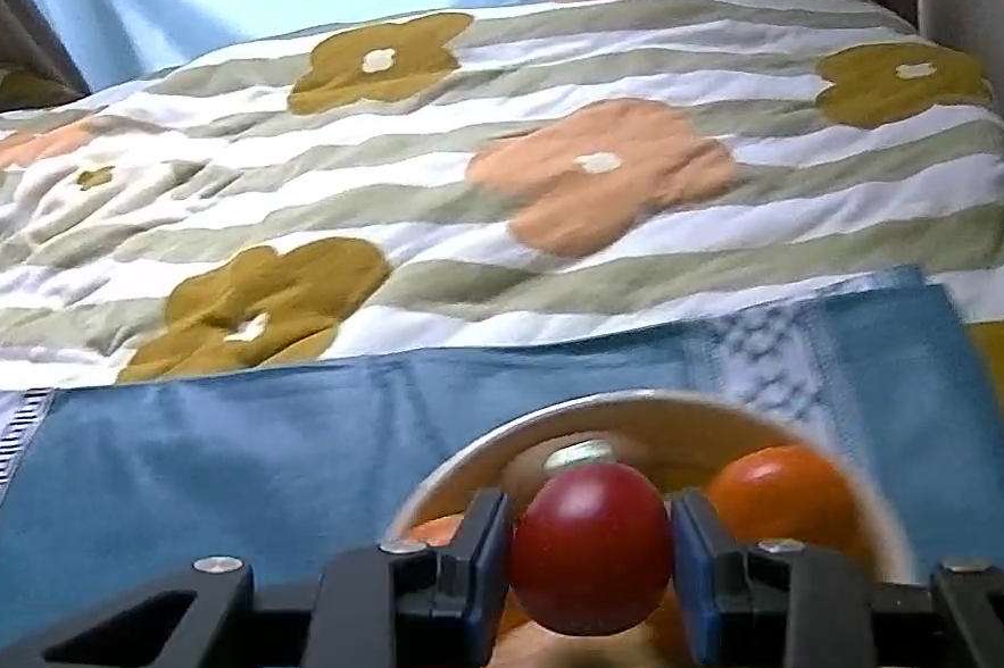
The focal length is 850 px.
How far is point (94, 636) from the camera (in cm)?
7.3
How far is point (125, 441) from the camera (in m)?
0.417
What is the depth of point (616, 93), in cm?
102.0
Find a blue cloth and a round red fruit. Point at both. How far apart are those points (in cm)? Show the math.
Blue cloth: pixel (209, 451), depth ≈ 40.5 cm
Round red fruit: pixel (591, 562), depth ≈ 12.4 cm
Difference in the image plane ≈ 19.7 cm
Depth difference = 40.5 - 12.4 = 28.1 cm
Distance = √(difference in the image plane² + depth difference²) = √(19.7² + 28.1²) = 34.3 cm
